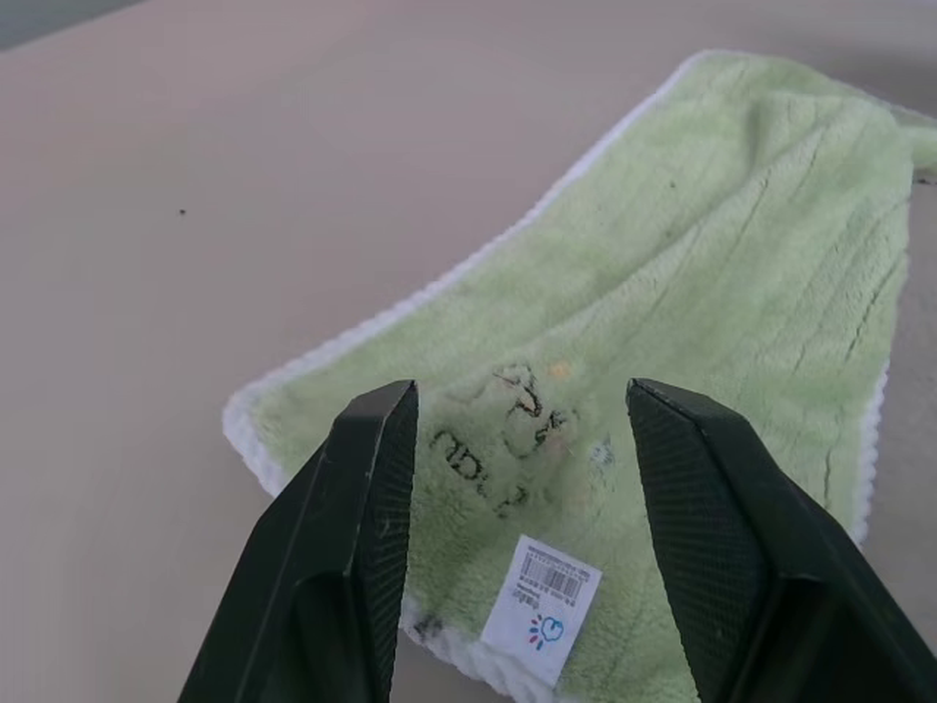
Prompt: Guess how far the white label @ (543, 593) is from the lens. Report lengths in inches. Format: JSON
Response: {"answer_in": 5.2}

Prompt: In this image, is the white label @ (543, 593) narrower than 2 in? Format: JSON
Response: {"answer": true}

